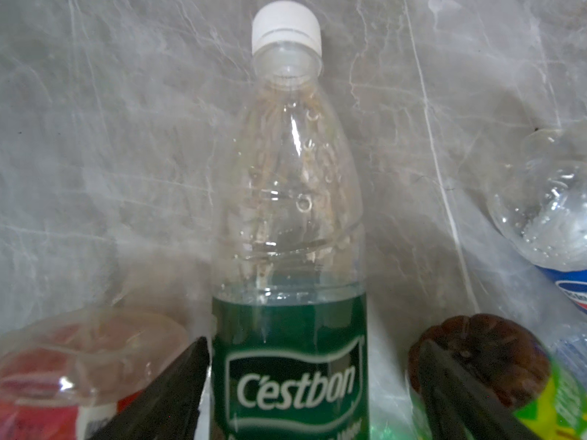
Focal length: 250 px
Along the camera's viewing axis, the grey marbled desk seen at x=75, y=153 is 0.14 m out.
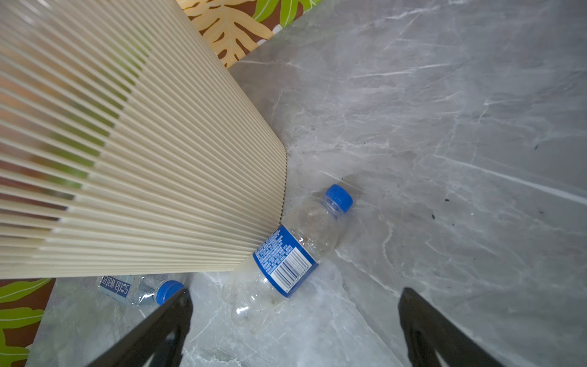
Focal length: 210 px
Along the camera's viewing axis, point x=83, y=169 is 0.10 m out.
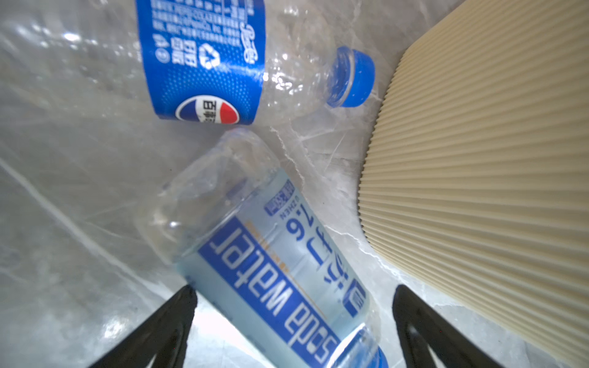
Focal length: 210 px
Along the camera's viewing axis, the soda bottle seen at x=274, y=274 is 0.08 m out.
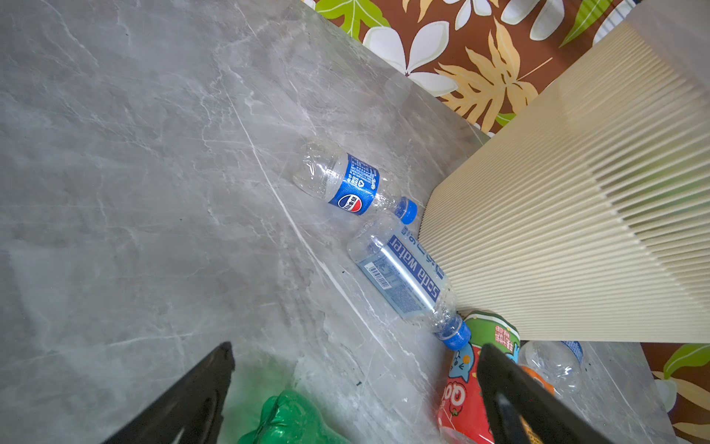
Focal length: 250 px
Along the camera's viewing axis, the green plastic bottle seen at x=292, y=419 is 0.16 m out.
